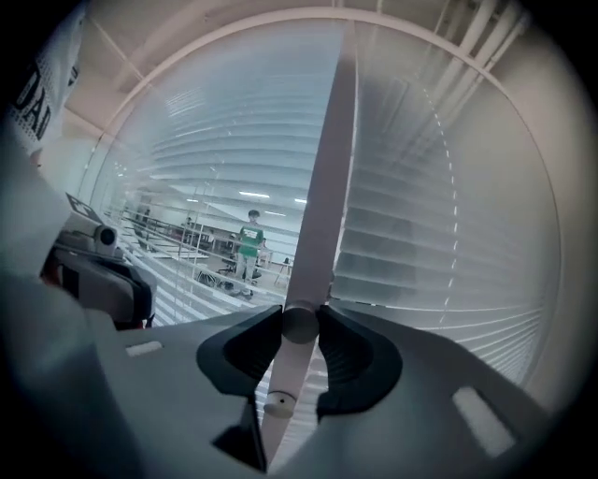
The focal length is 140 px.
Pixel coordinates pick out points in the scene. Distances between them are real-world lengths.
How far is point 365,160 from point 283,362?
23.2 centimetres

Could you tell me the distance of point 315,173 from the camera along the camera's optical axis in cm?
12.1

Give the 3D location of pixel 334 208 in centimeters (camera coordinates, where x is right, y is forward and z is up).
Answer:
(3.0, 11.8, 2.5)

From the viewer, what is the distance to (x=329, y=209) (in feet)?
0.388

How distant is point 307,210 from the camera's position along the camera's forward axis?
0.119 m

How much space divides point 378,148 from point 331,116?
0.234 ft

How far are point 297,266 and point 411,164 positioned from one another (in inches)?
7.45

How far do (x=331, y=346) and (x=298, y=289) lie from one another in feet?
0.171

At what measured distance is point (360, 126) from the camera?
150 mm

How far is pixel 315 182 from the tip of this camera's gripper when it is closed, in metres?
0.104

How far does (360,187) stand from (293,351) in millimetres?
177

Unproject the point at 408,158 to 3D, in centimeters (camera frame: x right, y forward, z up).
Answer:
(14.1, 14.2, 10.2)

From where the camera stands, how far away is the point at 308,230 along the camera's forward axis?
0.388 feet

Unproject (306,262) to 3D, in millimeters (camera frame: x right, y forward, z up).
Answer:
(5, 117, -21)

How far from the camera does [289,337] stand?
0.100 meters

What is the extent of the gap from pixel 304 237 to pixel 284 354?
10.8cm

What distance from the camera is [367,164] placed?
0.146 meters

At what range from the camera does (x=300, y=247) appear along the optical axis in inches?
4.63

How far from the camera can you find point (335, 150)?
12.1 cm
